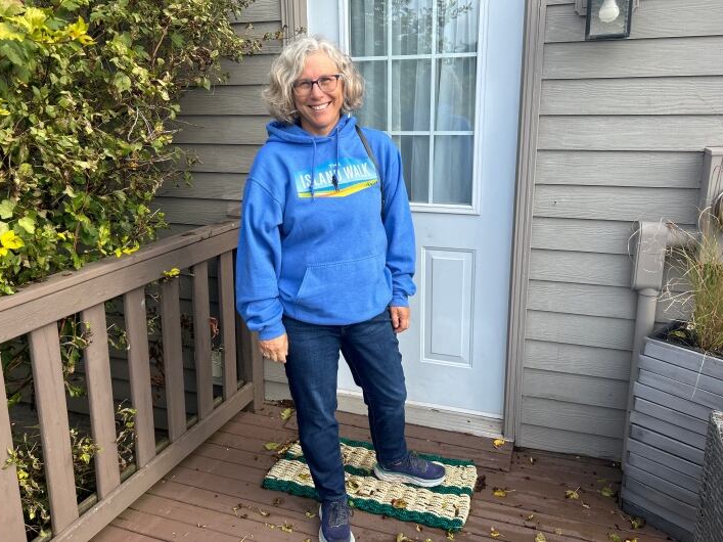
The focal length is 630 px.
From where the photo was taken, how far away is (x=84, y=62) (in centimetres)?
203

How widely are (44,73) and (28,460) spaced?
3.82 ft

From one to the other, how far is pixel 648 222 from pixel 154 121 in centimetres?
188

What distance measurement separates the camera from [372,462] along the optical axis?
2.48 m

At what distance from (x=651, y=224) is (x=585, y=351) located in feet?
1.86

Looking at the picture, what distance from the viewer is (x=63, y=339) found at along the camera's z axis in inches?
83.2

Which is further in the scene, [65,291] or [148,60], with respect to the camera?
[148,60]

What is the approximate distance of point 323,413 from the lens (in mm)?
2001

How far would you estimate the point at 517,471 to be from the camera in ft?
8.11

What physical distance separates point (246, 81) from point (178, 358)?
4.04ft

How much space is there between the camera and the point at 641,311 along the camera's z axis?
7.47 feet

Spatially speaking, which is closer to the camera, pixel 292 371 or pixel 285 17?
pixel 292 371

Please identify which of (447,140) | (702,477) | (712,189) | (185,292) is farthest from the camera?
(185,292)

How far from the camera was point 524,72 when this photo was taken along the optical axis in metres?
2.28

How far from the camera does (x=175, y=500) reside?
2322mm

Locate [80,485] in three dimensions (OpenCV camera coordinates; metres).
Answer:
(-1.09, 0.83, 2.43)

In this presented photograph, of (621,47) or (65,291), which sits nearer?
(65,291)

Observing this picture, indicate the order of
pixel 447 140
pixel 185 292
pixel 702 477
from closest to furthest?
1. pixel 702 477
2. pixel 447 140
3. pixel 185 292

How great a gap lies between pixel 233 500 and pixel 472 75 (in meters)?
1.86

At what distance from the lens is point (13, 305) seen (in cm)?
165

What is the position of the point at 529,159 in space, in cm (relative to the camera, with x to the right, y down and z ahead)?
(62, -42, 234)

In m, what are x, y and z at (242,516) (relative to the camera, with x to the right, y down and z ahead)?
(-0.42, 0.87, 2.22)

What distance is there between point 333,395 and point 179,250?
0.81m
